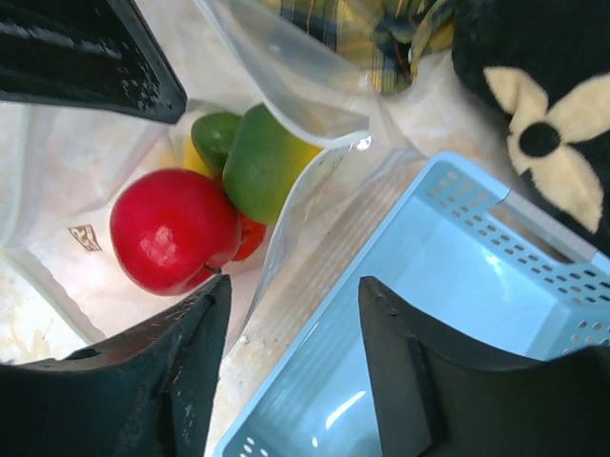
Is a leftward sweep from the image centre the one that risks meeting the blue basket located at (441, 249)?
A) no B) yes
A)
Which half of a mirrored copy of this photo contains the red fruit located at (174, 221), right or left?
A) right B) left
A)
